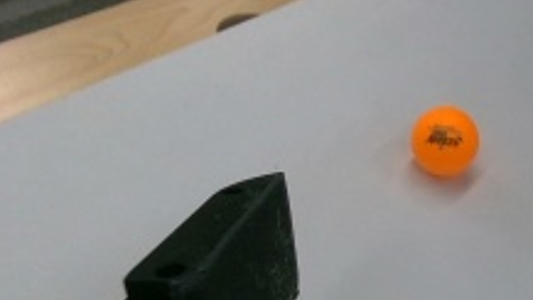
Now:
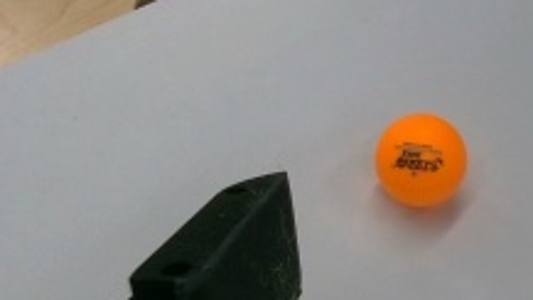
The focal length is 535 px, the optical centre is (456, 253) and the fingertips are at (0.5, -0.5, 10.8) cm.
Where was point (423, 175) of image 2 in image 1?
[448, 149]
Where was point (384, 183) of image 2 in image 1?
[417, 156]
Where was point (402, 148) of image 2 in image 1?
[433, 128]
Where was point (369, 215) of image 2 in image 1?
[403, 181]
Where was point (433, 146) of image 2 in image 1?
[455, 127]
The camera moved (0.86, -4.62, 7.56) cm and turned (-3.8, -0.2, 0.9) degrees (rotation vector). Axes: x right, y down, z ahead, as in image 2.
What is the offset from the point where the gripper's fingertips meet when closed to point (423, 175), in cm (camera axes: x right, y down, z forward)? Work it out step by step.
In image 1: (448, 149)
Lens distortion: small
With the camera's turn undone = (448, 149) rotated by (3.8, 0.2, -0.9) degrees = (448, 112)
Disparity in y = 112 - 175 = -63 px
Pixels from centre = 112 - 253 = -141 px
Depth = (focal length · move down - pixels from centre · move ahead) / disparity = (535 · (-4.62) - (-141) · 7.56) / (-63) = (-2471.7 - (-1065.96)) / (-63) = -1405.74 / (-63) = 22.3 cm
Right of the camera = (x - centre x) · depth / focal length = (423 - 456) · 22.3 / 535 = -1.4 cm
Down from the camera = (y - centre y) · depth / focal length = (175 - 253) · 22.3 / 535 = -3.3 cm
Offset = (right, down, depth) - fingertips = (-1.4, -3.3, 22.3) - (0.5, -0.5, 10.8) = (-1.9, -2.8, 11.5) cm
Would closing now pinch that exact spot? no
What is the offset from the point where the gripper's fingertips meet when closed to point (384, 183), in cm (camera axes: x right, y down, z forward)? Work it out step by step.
In image 1: (417, 156)
Lens distortion: small
With the camera's turn undone = (417, 156) rotated by (3.8, 0.2, -0.9) degrees = (417, 120)
Disparity in y = 120 - 183 = -63 px
Pixels from centre = 120 - 253 = -133 px
Depth = (focal length · move down - pixels from centre · move ahead) / disparity = (535 · (-4.62) - (-133) · 7.56) / (-63) = (-2471.7 - (-1005.48)) / (-63) = -1466.22 / (-63) = 23.3 cm
Right of the camera = (x - centre x) · depth / focal length = (384 - 456) · 23.3 / 535 = -3.1 cm
Down from the camera = (y - centre y) · depth / focal length = (183 - 253) · 23.3 / 535 = -3.0 cm
Offset = (right, down, depth) - fingertips = (-3.1, -3.0, 23.3) - (0.5, -0.5, 10.8) = (-3.6, -2.5, 12.5) cm
Would closing now pinch that exact spot? no
